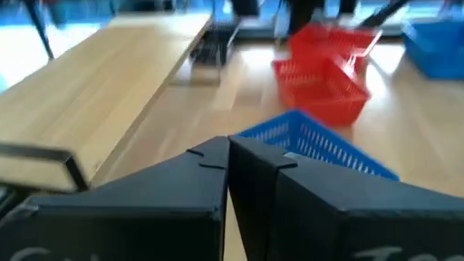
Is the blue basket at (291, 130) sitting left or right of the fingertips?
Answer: Hmm, right.
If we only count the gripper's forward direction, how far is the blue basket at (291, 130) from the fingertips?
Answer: About 28.7 centimetres, forward only.
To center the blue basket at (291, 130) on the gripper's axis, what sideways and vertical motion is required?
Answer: It's 12.1 centimetres right and 12.9 centimetres down in the gripper's frame.
